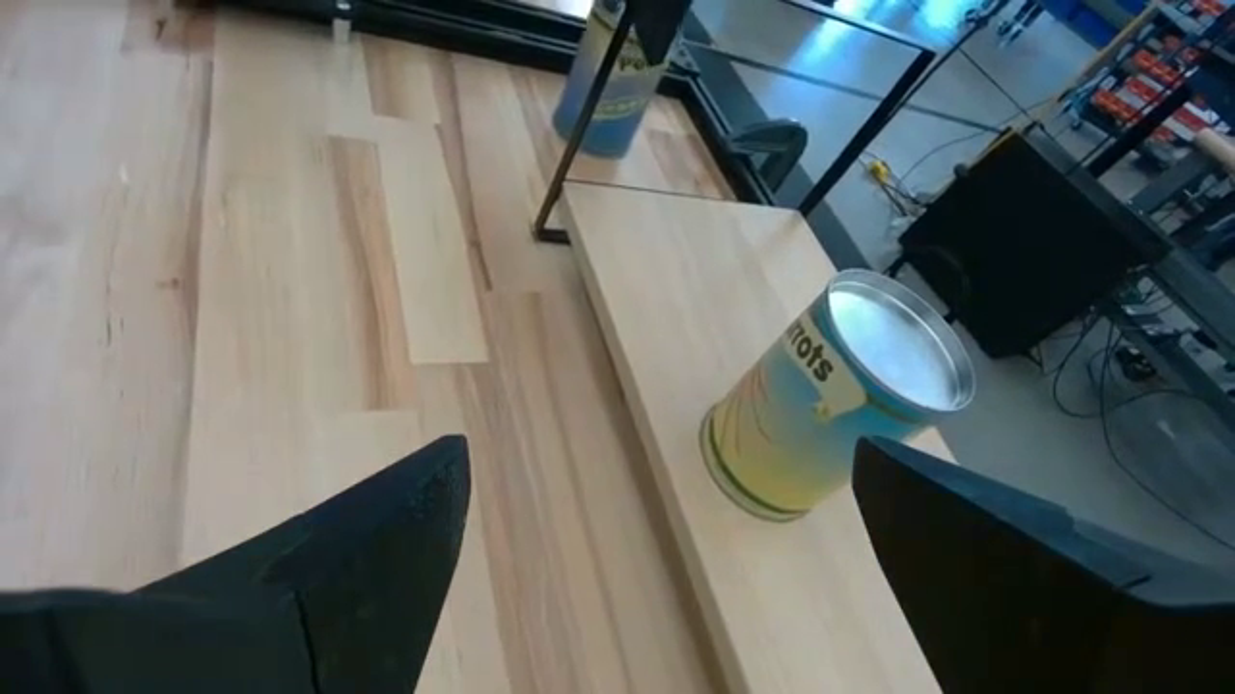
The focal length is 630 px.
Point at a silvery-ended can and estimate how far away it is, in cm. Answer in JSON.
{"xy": [863, 373], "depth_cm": 22.2}
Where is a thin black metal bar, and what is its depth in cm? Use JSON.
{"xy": [894, 97], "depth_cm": 40.7}
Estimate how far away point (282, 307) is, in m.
0.307
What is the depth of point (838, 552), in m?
0.295
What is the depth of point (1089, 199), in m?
1.987
